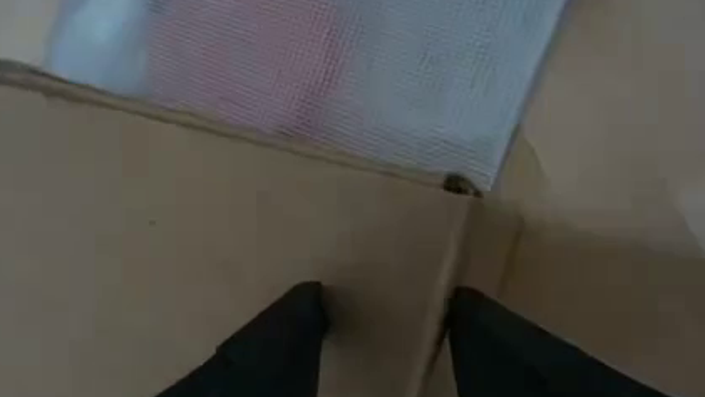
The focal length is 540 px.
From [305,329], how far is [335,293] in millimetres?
20

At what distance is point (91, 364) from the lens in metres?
0.113

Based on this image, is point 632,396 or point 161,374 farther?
point 161,374

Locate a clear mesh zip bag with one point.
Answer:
[337,27]

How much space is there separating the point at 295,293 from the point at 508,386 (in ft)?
0.130

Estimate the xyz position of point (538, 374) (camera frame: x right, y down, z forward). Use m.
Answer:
(0.025, 0.023, 0.072)

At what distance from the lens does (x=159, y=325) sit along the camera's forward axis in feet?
0.362

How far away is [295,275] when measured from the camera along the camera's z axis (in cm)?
10.7

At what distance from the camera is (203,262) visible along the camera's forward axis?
0.110 meters

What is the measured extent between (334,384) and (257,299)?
0.023 metres

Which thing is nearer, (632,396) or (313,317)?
(632,396)

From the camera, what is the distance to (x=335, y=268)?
0.105 m

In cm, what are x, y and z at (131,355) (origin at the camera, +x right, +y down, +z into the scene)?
(-4.6, 3.3, 11.1)

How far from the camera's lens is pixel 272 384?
0.066 meters

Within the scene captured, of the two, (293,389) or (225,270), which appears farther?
(225,270)

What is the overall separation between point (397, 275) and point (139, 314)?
54 millimetres

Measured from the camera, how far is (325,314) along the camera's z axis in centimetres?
10.4

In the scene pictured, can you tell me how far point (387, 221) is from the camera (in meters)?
0.106
